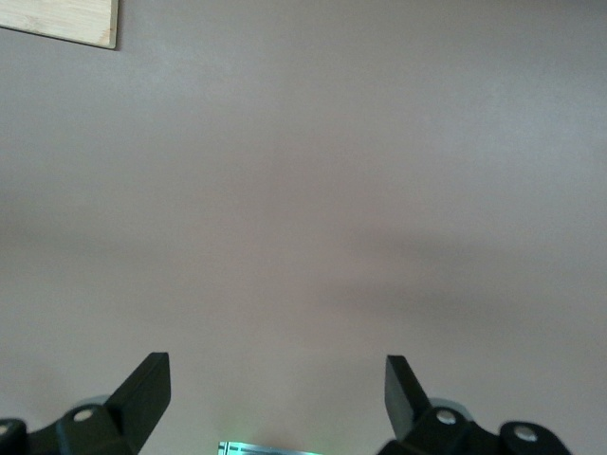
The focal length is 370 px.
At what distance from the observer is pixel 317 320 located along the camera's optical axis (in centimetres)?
59.9

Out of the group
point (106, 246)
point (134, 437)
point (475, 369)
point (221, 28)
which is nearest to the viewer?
point (134, 437)

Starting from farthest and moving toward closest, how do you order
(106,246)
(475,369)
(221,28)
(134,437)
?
1. (475,369)
2. (106,246)
3. (221,28)
4. (134,437)

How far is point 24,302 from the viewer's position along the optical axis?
1.935 ft

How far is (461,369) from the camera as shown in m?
0.621

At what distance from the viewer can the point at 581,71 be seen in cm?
50.8

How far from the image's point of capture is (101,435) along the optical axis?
0.330ft

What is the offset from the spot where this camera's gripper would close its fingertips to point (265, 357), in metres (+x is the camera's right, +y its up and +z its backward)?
(-0.058, -0.157, -0.452)

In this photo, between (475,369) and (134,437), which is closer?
(134,437)

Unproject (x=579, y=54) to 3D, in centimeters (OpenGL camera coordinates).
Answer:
(37.7, 24.1, -50.3)

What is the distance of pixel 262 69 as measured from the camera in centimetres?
50.6

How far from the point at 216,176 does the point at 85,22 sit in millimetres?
259

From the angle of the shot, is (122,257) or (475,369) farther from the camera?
(475,369)

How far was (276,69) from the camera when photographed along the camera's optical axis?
50.6 centimetres

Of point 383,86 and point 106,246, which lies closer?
point 383,86

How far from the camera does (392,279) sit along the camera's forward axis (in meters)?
0.582

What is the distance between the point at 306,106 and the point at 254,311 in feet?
1.073

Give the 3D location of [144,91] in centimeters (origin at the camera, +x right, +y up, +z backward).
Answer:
(-22.7, 19.3, -51.2)

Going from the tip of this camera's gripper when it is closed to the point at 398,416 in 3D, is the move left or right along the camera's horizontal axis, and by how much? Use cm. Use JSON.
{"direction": "right", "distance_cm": 4.4}

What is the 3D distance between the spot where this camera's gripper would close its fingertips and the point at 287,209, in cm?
40.1

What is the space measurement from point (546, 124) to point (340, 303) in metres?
0.404

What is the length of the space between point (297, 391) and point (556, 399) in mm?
453

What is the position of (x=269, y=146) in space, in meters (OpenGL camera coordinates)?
(-0.052, 0.120, -0.532)

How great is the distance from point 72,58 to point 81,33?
0.125 ft

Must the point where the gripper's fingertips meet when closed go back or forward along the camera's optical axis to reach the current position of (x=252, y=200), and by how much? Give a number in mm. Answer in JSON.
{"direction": "forward", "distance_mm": 387}

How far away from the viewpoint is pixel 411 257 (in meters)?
0.573

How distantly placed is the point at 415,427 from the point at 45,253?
0.642m
